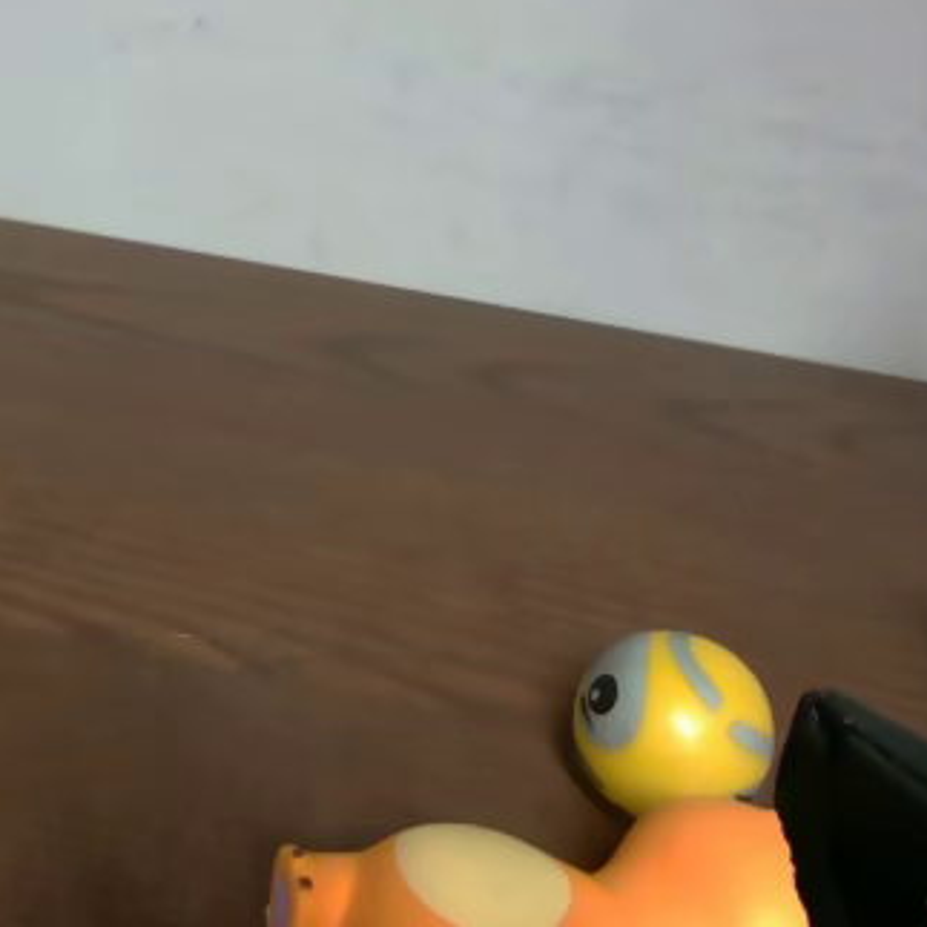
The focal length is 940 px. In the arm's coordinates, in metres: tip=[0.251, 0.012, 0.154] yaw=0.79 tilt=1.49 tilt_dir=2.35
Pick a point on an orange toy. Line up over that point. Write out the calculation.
Orange toy: at (604, 882)
Going straight down, the gripper lands: below the picture
Offset right in the picture ~ 0.087 m
Offset up in the picture ~ 0.070 m
Picture right, in the arm's axes = (cos(yaw), sin(yaw)) = (cos(0.79), sin(0.79)) = (0.704, 0.710)
Picture up, in the arm's axes = (-sin(yaw), cos(yaw)) = (-0.710, 0.704)
Move = offset right * picture right + offset up * picture up = 0.087 * (0.704, 0.710) + 0.070 * (-0.710, 0.704) = (0.012, 0.111) m
Target = tip + move = (0.251, 0.012) + (0.012, 0.111) = (0.263, 0.123) m
Distance to move = sqrt(0.012**2 + 0.111**2) = 0.112 m
Lined up before moving (within 0.02 m)? 0.112 >= 0.02, so no
